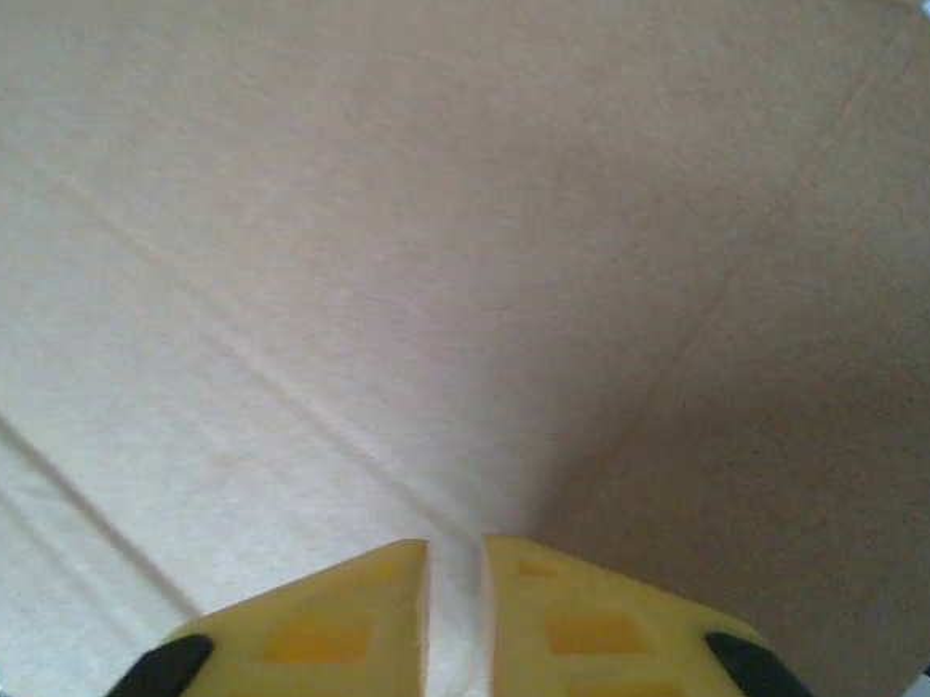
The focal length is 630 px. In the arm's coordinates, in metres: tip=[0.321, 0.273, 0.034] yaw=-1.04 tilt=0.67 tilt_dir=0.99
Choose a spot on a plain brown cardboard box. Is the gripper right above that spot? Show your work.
Plain brown cardboard box: at (341, 254)
Going straight down, the gripper lands at: (495, 542)
Error right in the image: about -0.030 m
Error up in the image: about 0.056 m
Image right, in the arm's axes = (cos(yaw), sin(yaw)) = (cos(-1.04), sin(-1.04)) = (0.506, -0.862)
Image up, in the arm's axes = (-sin(yaw), cos(yaw)) = (0.862, 0.506)
Move = error right * image right + error up * image up = -0.030 * (0.506, -0.862) + 0.056 * (0.862, 0.506) = (0.033, 0.054) m
Target = tip + move = (0.321, 0.273) + (0.033, 0.054) = (0.354, 0.327) m
Distance to move = sqrt(0.033^2 + 0.054^2) = 0.063 m
Lined up (within 0.02 m)? 0.063 >= 0.02, so no
